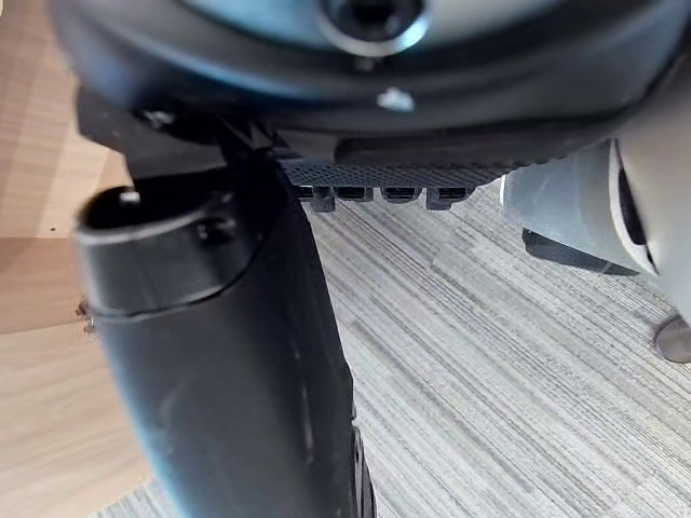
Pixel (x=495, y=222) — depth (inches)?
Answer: 21.3 inches
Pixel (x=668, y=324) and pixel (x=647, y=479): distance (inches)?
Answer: 9.2 inches
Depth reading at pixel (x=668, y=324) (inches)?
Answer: 17.6 inches
